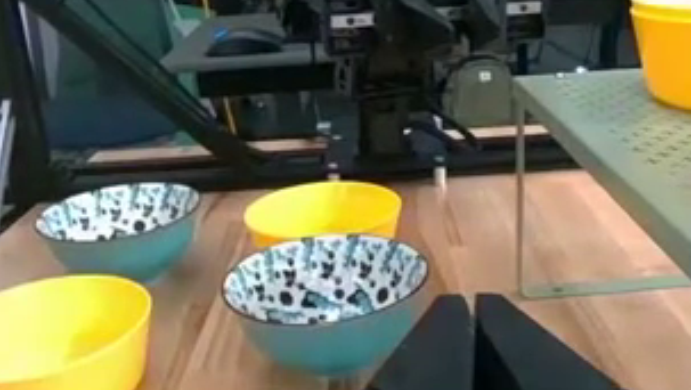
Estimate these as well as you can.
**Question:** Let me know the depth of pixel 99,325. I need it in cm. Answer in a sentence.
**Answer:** The distance from the camera to pixel 99,325 is 47.4 cm.

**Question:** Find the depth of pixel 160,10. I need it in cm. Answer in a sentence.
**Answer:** Measured from the camera, pixel 160,10 is 264.5 cm away.

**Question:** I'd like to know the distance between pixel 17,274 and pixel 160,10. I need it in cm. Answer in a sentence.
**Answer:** Pixel 17,274 and pixel 160,10 are 218.4 cm apart.

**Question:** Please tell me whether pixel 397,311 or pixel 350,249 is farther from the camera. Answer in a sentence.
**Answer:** Depth comparison of pixel 397,311 and pixel 350,249: the farther is pixel 350,249.

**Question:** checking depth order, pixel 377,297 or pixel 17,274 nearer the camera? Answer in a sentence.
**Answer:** For pixel 377,297 versus pixel 17,274, closer to the camera is pixel 377,297.

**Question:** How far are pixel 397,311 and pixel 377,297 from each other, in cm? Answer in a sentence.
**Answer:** As the crow flies, pixel 397,311 to pixel 377,297 is 6.4 cm.

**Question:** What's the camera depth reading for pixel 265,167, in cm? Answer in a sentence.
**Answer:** In this image, the depth of pixel 265,167 is roughly 78.1 cm.

